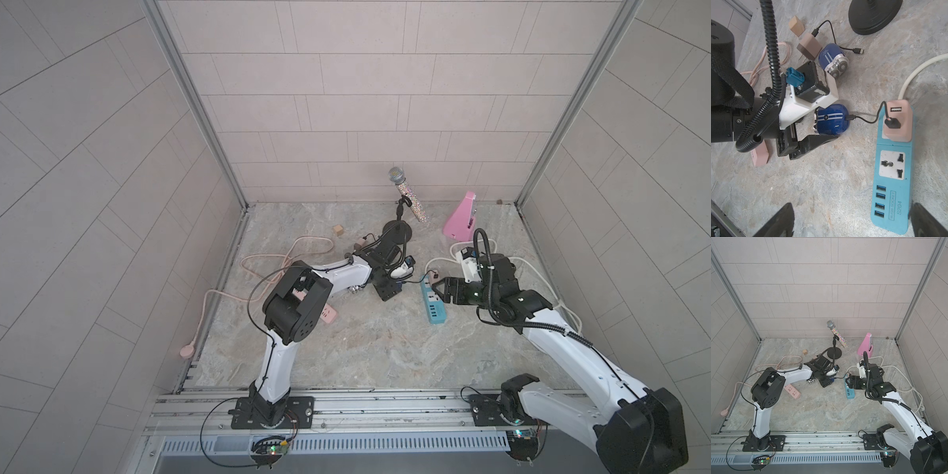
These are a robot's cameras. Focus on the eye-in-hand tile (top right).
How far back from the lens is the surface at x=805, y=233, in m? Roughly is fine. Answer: Somewhere near 0.28 meters.
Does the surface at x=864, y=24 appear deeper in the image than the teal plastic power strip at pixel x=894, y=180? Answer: yes
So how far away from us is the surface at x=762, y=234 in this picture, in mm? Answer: It's about 72 millimeters away.
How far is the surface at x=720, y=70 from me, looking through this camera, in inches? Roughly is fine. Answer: 6 inches from the camera.
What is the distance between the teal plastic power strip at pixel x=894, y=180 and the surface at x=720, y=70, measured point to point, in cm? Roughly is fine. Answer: That's roughly 22 centimeters.
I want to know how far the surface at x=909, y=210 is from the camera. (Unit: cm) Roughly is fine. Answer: The surface at x=909, y=210 sits about 16 centimeters away.
